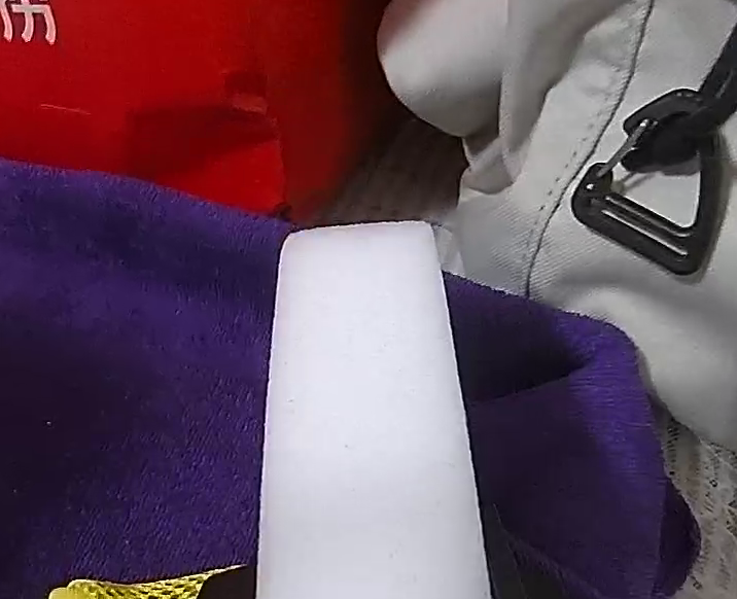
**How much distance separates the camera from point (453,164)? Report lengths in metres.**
About 0.236m.

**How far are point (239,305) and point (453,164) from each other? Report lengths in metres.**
It's about 0.104m.

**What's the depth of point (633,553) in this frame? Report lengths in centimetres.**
Point (633,553) sits about 11.6cm away.

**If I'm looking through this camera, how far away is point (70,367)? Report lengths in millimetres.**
Approximately 178mm.

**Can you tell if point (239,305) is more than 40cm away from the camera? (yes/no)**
no

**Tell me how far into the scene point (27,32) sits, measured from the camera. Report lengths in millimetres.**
Looks like 159mm.

